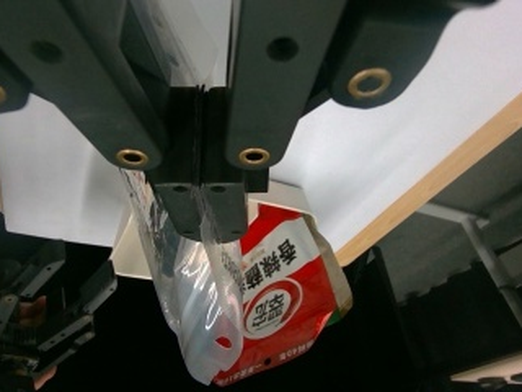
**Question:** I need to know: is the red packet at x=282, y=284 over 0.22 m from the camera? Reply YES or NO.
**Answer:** YES.

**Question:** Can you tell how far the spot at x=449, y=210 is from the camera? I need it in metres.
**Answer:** 1.748 m.

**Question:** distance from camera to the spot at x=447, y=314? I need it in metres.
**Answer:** 2.259 m.

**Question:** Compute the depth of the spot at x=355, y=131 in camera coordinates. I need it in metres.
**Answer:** 0.409 m.

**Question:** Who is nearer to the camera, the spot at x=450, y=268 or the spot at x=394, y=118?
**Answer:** The spot at x=394, y=118.

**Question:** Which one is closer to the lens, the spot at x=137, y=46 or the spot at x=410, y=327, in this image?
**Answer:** The spot at x=137, y=46.

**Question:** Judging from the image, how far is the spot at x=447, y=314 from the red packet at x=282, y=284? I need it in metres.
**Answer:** 2.269 m.

